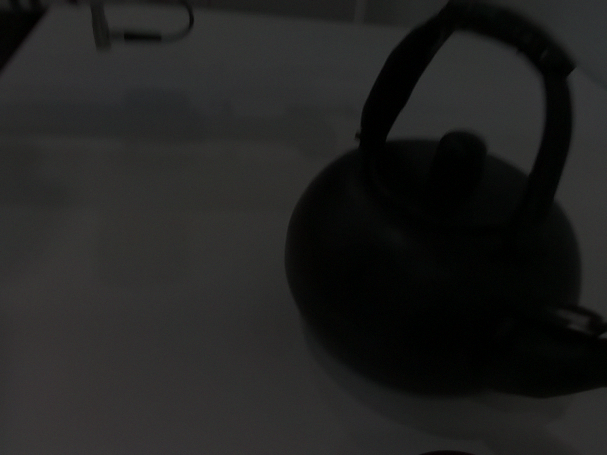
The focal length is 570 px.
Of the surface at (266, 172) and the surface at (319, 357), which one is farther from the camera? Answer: Farther: the surface at (266, 172)
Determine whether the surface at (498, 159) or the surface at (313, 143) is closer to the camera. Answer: It's the surface at (498, 159).
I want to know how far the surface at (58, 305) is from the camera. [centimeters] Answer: I'd estimate 28.1 cm.
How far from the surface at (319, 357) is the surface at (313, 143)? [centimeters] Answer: Around 21.3 cm.
